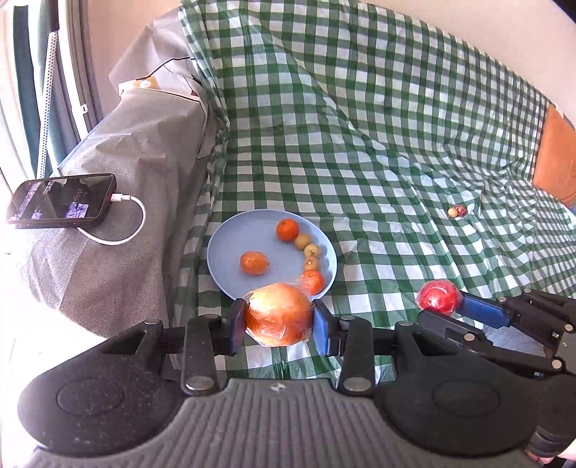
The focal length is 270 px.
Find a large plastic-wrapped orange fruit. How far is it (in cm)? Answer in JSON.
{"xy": [279, 313], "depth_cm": 12.4}
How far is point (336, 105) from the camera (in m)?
0.600
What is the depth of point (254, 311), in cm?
12.8
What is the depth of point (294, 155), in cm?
63.5
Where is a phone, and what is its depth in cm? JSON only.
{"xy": [61, 201], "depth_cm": 22.4}
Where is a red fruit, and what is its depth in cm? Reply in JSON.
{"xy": [438, 296], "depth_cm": 16.5}
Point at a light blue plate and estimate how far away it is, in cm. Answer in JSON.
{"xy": [230, 248], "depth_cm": 41.3}
